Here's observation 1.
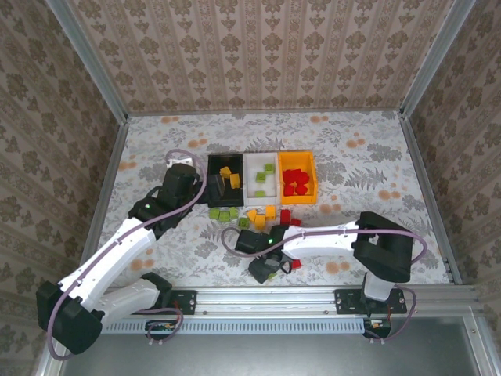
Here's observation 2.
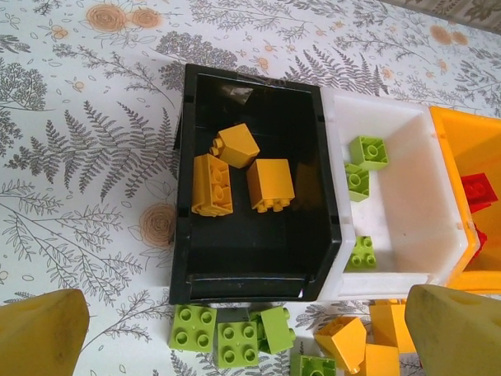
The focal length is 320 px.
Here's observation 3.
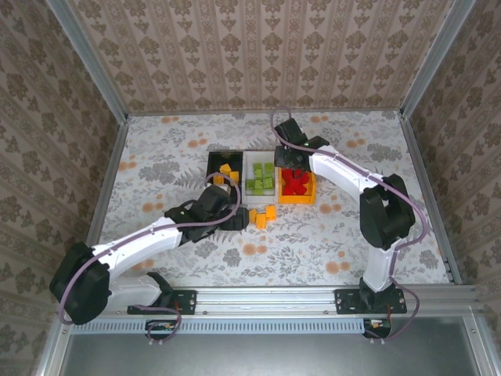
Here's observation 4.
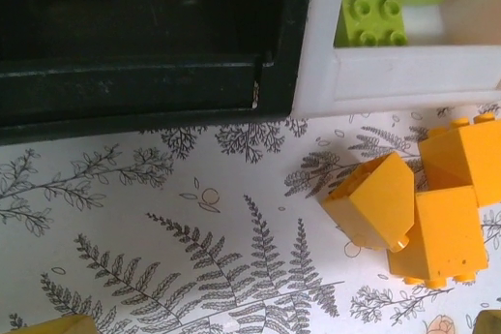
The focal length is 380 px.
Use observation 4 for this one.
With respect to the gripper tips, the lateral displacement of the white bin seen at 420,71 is 6 cm to the right.
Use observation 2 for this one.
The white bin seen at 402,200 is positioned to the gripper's right.
